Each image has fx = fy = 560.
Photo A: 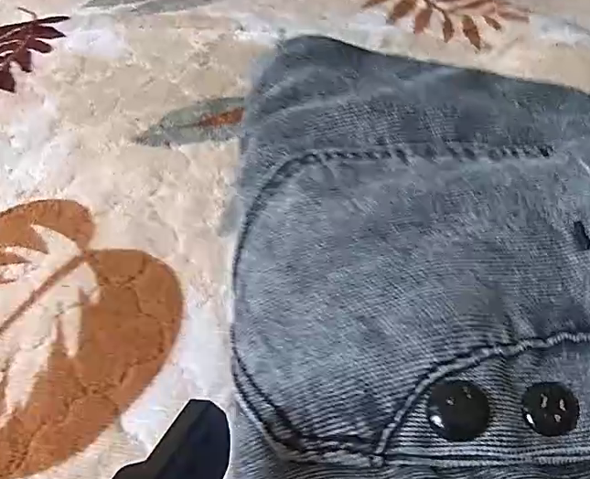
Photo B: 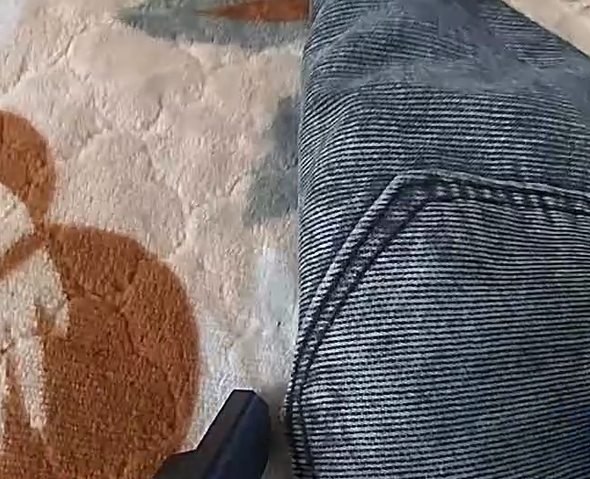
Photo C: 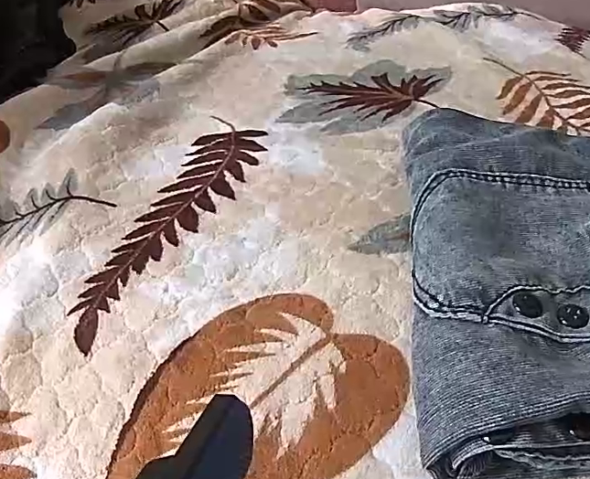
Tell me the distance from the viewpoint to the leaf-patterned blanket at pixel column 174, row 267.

13.2 in

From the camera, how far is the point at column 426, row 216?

11.0 in

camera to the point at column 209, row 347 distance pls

11.2 in

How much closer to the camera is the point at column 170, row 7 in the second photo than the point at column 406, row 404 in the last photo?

3.6 in

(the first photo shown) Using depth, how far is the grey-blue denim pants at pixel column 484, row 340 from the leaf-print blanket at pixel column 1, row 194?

8.0 in

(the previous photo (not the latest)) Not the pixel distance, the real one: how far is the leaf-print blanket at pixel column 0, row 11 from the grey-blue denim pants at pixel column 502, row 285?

6.0 in

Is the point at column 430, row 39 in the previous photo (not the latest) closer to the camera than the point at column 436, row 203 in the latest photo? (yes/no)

yes

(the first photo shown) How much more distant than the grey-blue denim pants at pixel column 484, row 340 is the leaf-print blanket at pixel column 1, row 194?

3.8 in

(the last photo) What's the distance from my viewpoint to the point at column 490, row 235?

10.5 in

